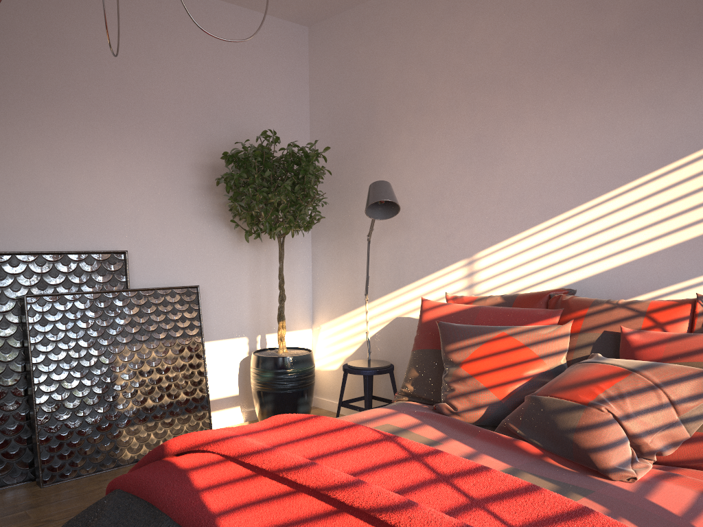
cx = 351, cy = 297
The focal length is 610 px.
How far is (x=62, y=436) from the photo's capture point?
329 centimetres

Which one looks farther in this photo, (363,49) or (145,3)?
(363,49)

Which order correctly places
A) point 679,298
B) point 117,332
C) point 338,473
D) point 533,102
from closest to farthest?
point 338,473
point 679,298
point 533,102
point 117,332

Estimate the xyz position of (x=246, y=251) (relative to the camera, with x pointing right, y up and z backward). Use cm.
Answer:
(-75, 32, -433)

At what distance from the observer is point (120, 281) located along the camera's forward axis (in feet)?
11.9

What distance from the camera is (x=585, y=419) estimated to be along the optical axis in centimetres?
201

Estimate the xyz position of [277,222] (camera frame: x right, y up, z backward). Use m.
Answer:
(-0.50, 0.51, -4.13)

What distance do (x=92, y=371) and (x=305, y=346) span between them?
1.72m

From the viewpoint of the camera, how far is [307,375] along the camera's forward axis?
4.03 metres

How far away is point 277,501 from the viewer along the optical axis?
5.61 feet

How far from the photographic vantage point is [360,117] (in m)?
4.25

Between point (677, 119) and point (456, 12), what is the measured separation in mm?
1488

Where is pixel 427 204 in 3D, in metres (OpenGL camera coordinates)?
(0.48, 0.58, -3.85)

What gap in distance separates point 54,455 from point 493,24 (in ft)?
11.1

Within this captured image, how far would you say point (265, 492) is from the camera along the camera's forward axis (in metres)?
1.77

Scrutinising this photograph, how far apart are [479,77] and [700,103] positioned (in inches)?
48.2

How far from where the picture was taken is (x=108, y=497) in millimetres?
2074

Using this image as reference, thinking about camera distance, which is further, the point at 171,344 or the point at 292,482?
the point at 171,344

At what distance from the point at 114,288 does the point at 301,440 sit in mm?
2024

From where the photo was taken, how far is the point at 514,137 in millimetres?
3369

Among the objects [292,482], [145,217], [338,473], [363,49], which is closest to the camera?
[338,473]

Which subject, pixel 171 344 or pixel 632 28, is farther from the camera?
pixel 171 344

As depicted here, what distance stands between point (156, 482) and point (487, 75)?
2.79m
